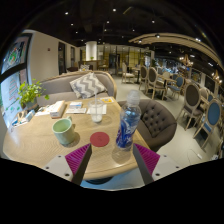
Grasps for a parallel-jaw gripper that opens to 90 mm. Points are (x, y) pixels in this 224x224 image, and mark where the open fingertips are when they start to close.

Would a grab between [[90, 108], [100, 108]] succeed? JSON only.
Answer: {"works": false, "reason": "too_narrow"}

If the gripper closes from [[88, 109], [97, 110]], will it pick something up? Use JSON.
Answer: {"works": false, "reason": "slips"}

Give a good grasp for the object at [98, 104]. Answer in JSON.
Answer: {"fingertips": [[89, 98], [104, 100]]}

